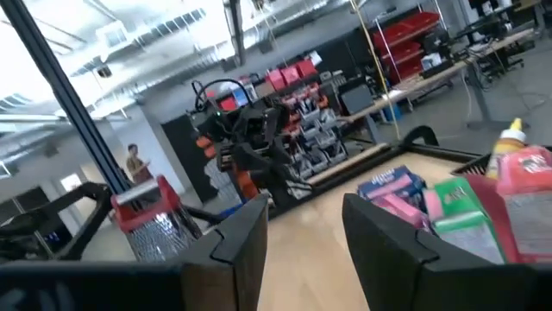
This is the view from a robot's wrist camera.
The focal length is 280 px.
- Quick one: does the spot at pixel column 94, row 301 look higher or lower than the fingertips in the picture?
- Lower.
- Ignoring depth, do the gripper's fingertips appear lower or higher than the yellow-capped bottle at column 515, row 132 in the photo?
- Lower.
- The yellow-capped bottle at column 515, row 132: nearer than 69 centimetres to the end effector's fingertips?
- Yep.
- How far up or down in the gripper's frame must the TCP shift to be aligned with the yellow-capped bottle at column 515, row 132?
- 5.1 centimetres down.
